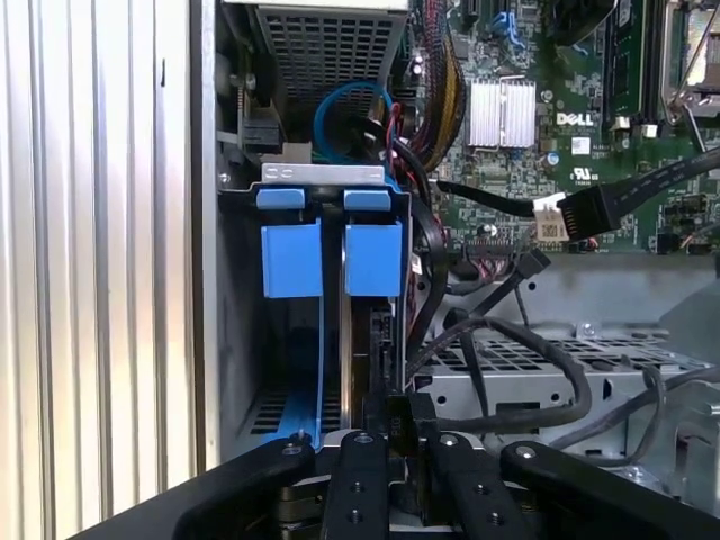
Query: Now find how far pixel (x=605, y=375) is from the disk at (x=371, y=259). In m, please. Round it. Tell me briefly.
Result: Straight-line distance, the disk at (x=371, y=259) to pixel (x=605, y=375): 0.15 m.
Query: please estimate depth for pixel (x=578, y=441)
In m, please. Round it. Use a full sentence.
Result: Pixel (x=578, y=441) appears at a camera distance of 0.22 m.
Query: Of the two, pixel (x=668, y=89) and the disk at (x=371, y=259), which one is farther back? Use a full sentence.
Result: Between pixel (x=668, y=89) and the disk at (x=371, y=259), the more distant from the lens is pixel (x=668, y=89).
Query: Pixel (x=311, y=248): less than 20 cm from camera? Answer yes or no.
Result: yes
